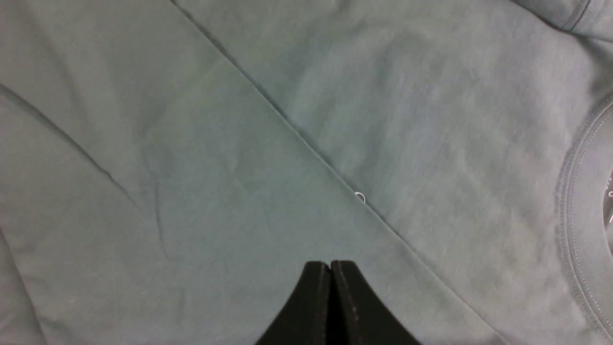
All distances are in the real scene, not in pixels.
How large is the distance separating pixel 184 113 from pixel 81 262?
11.0cm

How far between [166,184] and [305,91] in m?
0.10

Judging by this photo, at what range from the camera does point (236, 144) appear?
0.27 meters

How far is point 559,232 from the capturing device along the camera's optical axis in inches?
10.32

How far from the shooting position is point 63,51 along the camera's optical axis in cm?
28.0

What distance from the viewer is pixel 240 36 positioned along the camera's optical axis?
0.867 feet

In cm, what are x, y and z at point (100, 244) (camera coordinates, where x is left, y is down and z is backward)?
(13.0, 3.9, -26.5)

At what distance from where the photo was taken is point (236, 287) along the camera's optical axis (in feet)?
0.87

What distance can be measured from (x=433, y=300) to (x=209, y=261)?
138 mm

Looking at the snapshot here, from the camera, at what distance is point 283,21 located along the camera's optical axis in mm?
264

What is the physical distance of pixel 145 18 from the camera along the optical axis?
10.54 inches

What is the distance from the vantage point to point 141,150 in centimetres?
26.6

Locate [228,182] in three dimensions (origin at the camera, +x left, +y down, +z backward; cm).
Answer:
(5.3, 0.1, -26.5)

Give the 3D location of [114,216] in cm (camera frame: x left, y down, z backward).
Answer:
(12.2, 2.2, -26.5)

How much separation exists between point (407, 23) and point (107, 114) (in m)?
0.19

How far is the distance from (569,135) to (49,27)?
1.094 ft

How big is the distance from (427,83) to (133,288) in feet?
0.71

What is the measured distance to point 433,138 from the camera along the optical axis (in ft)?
0.87
